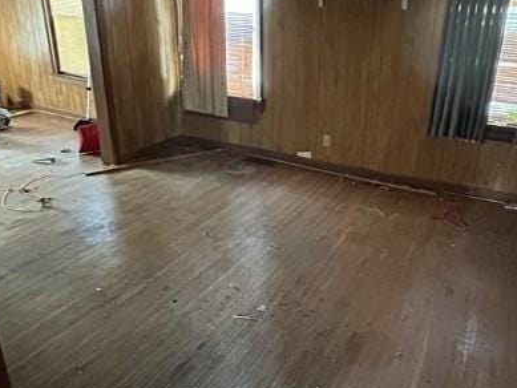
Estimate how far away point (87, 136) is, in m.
4.734
